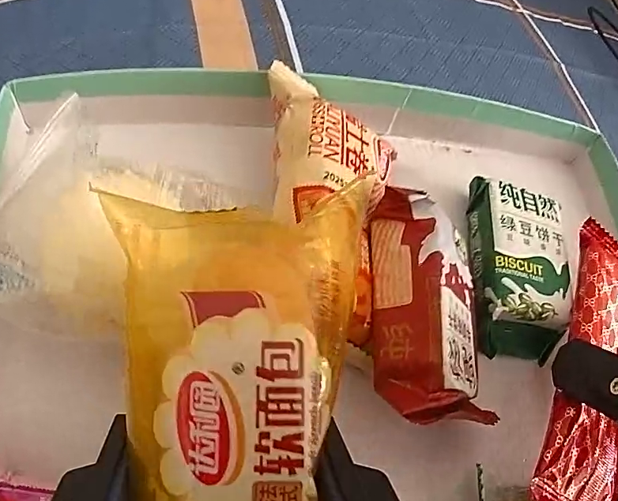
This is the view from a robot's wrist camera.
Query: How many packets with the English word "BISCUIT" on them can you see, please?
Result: Just one
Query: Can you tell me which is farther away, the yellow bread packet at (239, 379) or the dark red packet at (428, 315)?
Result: dark red packet
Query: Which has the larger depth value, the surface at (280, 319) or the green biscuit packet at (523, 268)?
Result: green biscuit packet at (523, 268)
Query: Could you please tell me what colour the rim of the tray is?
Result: Pale green
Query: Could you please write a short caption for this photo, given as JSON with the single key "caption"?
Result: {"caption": "A gripper holding a packet of soft bread above a shallow tray of wrapped snacks"}
